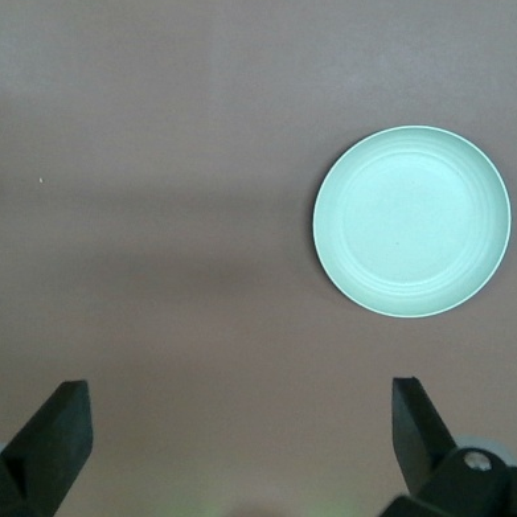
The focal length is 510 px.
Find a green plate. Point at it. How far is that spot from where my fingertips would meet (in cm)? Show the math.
Where the fingertips would meet: at (241, 388), depth ≈ 16.4 cm
Green plate: at (411, 212), depth ≈ 60.7 cm
Ahead = object depth - fingertip depth = 60.7 - 16.4 = 44.3 cm
Right of the fingertips ≈ 17.2 cm
Down from the fingertips ≈ -4.7 cm
Distance = sqrt(ahead^2 + right^2 + down^2) = sqrt(44.3^2 + 17.2^2 + (-4.7)^2) = 47.8 cm
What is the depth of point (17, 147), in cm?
62.6
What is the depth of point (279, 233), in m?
0.62
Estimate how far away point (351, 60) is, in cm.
58.7
